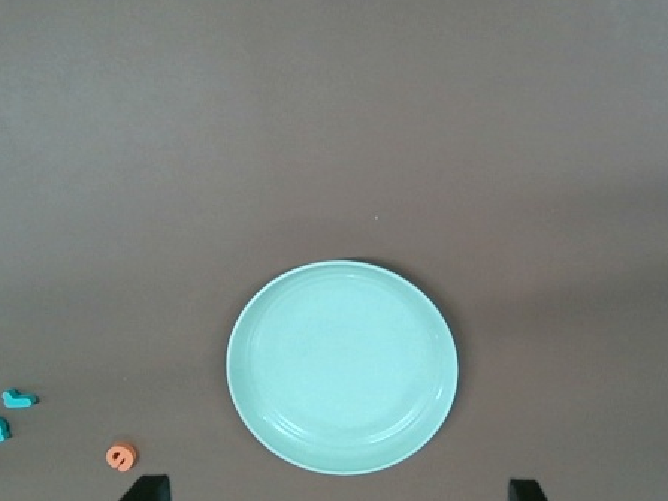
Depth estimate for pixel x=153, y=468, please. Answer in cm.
56.2
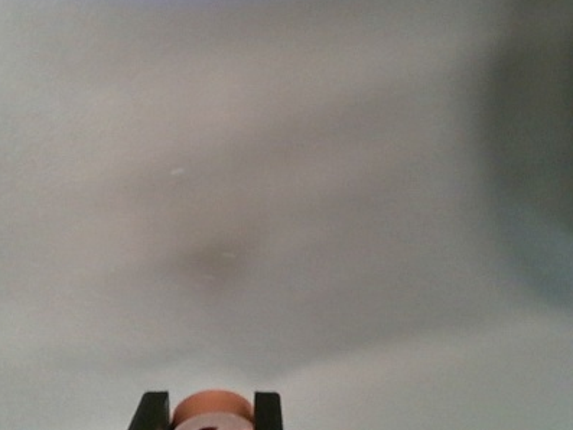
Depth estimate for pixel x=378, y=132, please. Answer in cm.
16.3
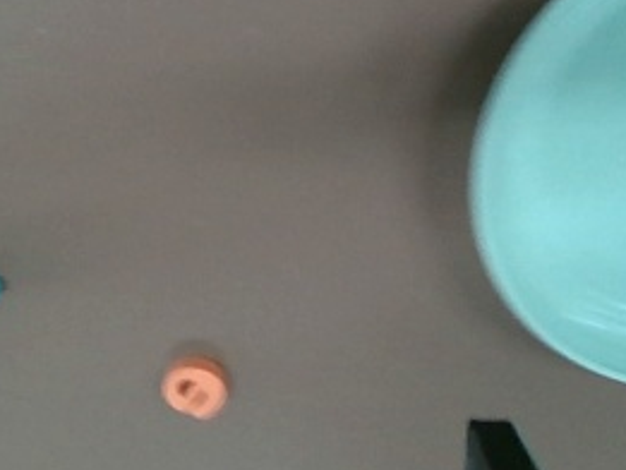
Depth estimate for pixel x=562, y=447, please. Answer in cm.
43.7
